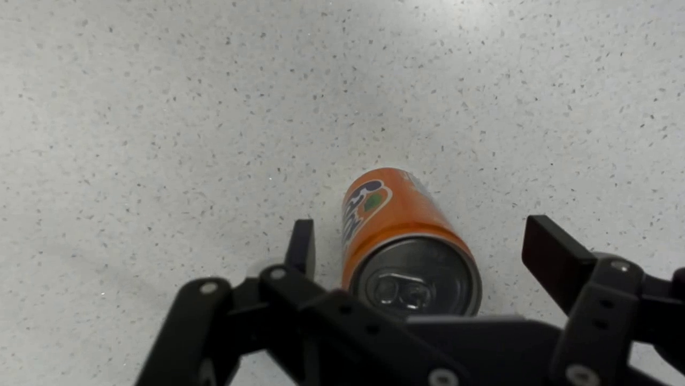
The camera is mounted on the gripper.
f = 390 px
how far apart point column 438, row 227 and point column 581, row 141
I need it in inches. 5.9 in
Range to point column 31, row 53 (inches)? 8.8 in
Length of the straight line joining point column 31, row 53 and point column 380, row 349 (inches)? 10.2 in
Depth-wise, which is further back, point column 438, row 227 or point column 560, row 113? point column 560, row 113
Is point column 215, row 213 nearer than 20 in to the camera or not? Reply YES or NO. YES
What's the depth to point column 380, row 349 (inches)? 3.1 in
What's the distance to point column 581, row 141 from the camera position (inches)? 9.7 in
